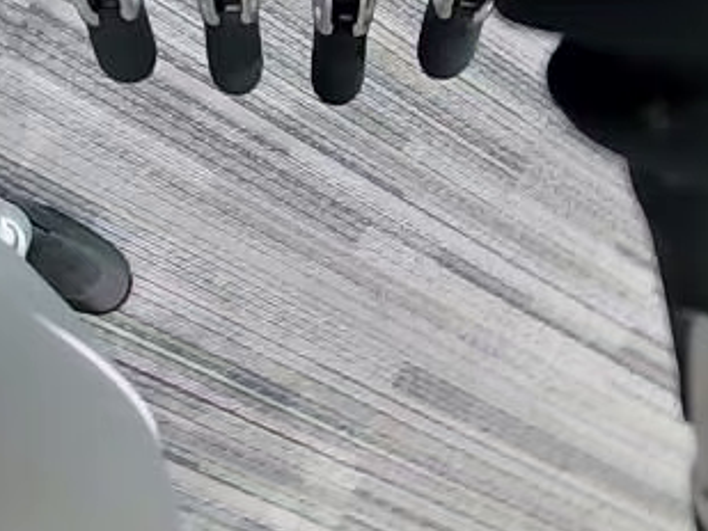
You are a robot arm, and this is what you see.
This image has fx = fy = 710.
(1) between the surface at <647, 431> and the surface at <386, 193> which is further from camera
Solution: The surface at <647, 431>
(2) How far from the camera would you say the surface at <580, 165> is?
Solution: 734 millimeters
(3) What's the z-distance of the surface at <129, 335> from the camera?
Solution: 629 millimeters
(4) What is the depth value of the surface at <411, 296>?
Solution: 701 millimeters
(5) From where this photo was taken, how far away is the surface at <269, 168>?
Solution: 644 millimeters
